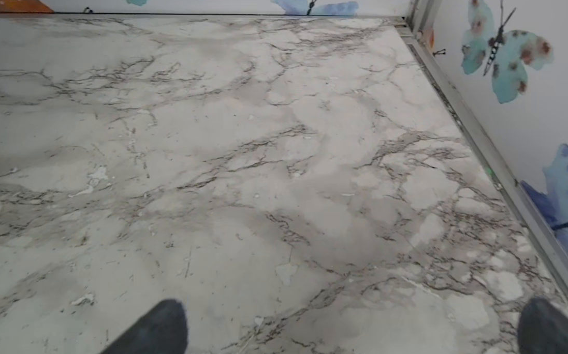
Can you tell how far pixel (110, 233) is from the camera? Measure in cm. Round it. The depth is 28 cm.
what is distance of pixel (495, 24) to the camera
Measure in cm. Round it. Depth: 37 cm.
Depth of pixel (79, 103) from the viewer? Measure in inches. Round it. About 14 in.
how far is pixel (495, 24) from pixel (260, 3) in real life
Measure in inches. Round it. About 12 in, straight-line.
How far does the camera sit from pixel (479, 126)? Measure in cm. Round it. The camera is 42 cm from pixel (479, 126).
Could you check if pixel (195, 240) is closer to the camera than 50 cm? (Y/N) Y
